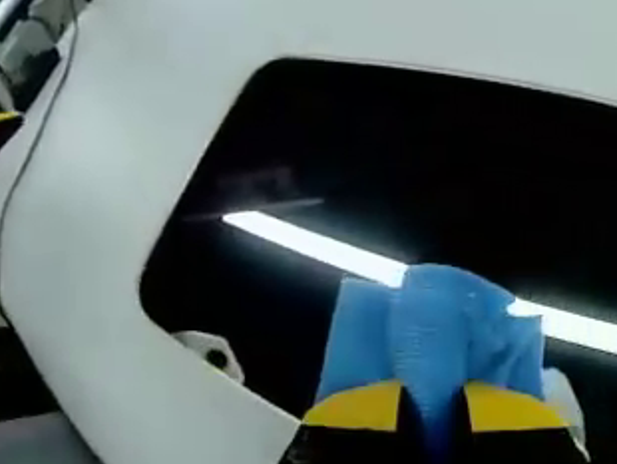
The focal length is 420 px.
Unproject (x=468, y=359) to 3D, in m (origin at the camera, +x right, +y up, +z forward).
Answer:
(0.042, -0.035, 0.104)

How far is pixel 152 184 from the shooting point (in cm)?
24.3

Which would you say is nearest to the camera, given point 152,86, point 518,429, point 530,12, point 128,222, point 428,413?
point 518,429

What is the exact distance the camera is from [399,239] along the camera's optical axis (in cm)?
15.4

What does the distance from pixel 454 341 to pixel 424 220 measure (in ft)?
0.193

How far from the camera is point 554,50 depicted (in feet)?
0.517

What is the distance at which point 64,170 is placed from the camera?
31.6 centimetres

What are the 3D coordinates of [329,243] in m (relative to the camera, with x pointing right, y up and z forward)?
(0.008, -0.005, 0.167)

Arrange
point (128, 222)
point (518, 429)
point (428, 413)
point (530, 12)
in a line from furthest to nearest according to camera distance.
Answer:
point (128, 222), point (530, 12), point (428, 413), point (518, 429)

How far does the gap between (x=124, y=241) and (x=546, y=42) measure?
0.832 feet

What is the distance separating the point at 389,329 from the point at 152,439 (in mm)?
139

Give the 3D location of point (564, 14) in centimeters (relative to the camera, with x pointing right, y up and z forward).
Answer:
(12.5, 11.1, 16.2)

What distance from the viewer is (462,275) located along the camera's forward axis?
0.114 metres

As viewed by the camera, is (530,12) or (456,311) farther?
(530,12)

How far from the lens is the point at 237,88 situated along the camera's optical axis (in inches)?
9.53

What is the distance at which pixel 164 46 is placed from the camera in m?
0.319

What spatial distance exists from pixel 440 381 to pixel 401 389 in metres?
0.011

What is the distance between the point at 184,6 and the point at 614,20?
34.8cm

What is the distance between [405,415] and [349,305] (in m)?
0.050

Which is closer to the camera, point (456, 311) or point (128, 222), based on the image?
point (456, 311)

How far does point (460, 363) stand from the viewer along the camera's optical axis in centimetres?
10.2

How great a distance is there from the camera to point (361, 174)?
6.79 inches

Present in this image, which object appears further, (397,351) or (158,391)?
(158,391)
